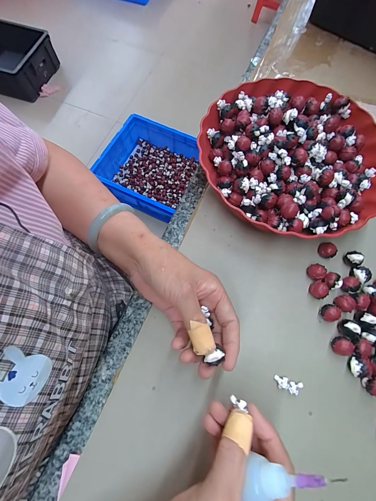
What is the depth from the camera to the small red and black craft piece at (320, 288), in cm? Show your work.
Edge pixels: (308, 290), (329, 290)
Physical size parallel to the image plane ≈ 2.5 cm
Size in the image = 329 - 308 = 21 px
Focal length ≈ 230 px
Distance = focal length * physical size / size in the image = 230 * 2.5 / 21 = 27.4 cm
